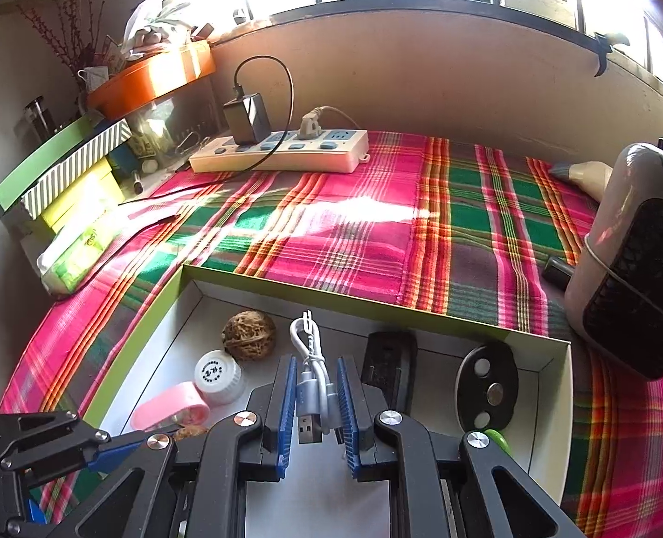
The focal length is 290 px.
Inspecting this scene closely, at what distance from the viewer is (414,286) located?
0.609 ft

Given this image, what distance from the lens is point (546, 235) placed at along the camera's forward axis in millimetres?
206

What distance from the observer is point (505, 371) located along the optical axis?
0.375 feet

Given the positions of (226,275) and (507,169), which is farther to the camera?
(507,169)

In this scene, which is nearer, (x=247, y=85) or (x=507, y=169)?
(x=507, y=169)

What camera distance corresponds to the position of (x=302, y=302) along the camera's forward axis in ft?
0.514

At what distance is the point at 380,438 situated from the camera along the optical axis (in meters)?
0.072

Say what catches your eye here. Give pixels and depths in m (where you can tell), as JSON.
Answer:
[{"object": "coiled white cable", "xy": [314, 375]}, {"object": "dark block", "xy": [388, 365], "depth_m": 0.128}]

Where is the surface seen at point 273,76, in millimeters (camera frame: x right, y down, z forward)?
(-97, -355, 430)

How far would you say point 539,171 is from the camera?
0.926 ft

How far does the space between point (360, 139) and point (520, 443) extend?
1.056 ft

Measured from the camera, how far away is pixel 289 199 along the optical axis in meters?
0.276

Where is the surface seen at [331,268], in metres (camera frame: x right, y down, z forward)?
(0.000, 0.000, 0.206)

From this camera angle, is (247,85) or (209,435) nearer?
(209,435)

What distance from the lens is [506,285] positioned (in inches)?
6.85

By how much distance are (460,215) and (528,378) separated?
0.152 meters

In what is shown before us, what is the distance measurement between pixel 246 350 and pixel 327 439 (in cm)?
6.3

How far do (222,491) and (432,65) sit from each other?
49.1 centimetres
